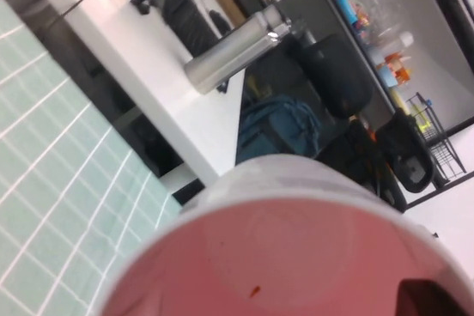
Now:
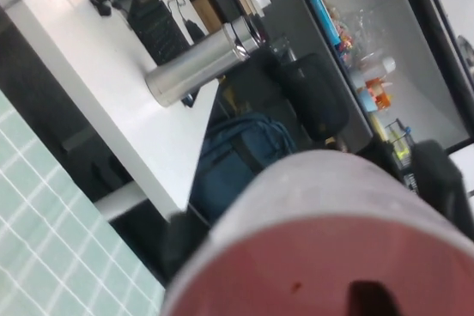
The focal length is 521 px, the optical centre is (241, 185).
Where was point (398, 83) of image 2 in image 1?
[416, 57]
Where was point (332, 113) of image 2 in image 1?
[353, 91]
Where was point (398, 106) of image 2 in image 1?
[417, 79]
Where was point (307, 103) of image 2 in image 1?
[329, 82]
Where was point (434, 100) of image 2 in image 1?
[453, 70]
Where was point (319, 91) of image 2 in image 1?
[340, 70]
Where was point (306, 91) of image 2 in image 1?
[327, 71]
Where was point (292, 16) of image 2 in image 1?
out of view
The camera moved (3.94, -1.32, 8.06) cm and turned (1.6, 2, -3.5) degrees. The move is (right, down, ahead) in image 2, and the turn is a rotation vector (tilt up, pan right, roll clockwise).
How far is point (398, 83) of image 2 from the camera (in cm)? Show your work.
In image 1: (416, 57)
Lens distortion: small
Corrected for the turn = (416, 57) rotated by (-1.6, -2, 3.5) degrees = (402, 84)
Shift in x = 402 - 398 = 4 px, too small to triangulate
Depth ≈ 240.0 cm
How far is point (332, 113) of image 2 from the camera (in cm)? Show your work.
In image 1: (353, 91)
Lens distortion: small
Corrected for the turn = (353, 91) rotated by (-1.6, -2, 3.5) degrees = (339, 113)
Shift in x = 339 - 332 = 7 px, too small to triangulate
Depth ≈ 196.9 cm
